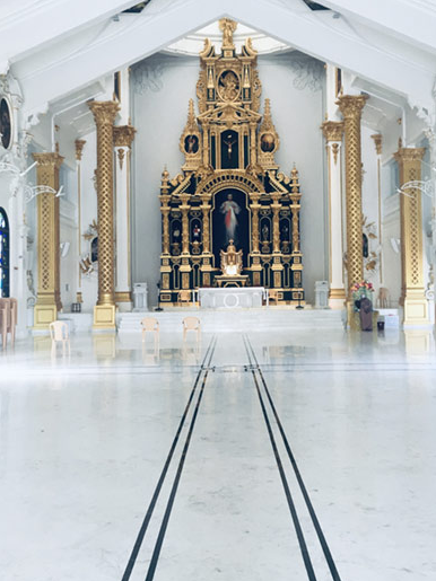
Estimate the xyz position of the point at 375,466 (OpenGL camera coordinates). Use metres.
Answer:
(0.85, -0.95, -3.80)

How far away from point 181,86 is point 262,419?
71.6ft

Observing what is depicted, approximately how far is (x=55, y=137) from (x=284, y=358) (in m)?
13.1

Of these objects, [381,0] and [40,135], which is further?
[40,135]

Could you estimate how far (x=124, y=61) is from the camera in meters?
16.8

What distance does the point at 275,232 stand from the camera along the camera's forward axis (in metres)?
24.2

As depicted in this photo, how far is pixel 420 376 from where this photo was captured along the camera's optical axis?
25.3 feet

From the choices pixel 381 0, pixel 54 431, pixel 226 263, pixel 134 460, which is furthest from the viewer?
pixel 226 263

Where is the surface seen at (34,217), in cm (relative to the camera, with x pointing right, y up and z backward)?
(-518, 207, -1967)

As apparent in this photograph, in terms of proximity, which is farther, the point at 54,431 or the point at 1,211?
the point at 1,211

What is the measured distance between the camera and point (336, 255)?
2193 centimetres

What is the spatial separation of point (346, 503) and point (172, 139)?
23111 millimetres

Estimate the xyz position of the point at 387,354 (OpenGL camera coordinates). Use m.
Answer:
(2.55, -0.96, -10.46)

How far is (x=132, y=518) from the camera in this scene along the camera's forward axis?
3028 mm

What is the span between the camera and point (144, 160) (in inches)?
991

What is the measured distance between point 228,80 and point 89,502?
77.0 feet

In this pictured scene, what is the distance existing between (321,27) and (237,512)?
49.6ft

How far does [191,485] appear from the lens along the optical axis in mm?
3488

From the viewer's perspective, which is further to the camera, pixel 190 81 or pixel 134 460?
pixel 190 81

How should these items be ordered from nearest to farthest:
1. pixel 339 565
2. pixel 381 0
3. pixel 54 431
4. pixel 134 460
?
1. pixel 339 565
2. pixel 134 460
3. pixel 54 431
4. pixel 381 0

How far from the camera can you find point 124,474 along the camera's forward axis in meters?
3.74

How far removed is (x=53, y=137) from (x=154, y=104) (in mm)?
6493

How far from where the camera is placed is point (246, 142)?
81.7 ft
